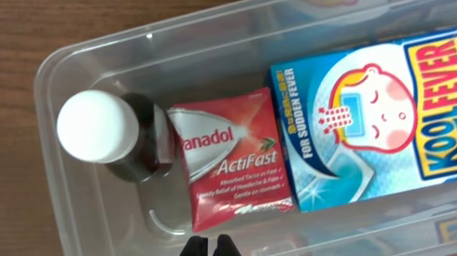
Can you tell whether the white cap at (96, 123) is broader than 7cm?
nope
Depth of the white cap at (96, 123) from the viewer (centimetres)?
about 12.1cm
